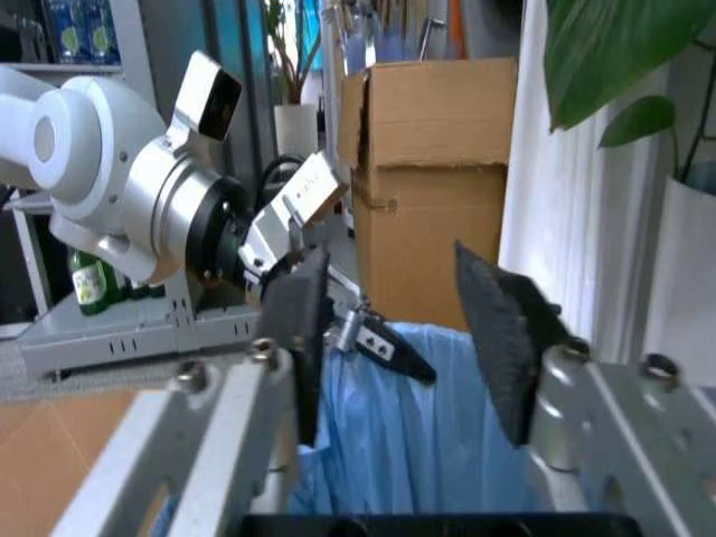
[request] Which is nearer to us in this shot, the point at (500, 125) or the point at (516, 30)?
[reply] The point at (500, 125)
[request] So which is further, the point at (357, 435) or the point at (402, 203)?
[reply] The point at (402, 203)
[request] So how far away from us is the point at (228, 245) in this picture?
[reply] Approx. 11.5 inches
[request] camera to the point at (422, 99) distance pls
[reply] Approx. 32.0 inches
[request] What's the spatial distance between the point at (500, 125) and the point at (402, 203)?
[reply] Approx. 10.2 inches
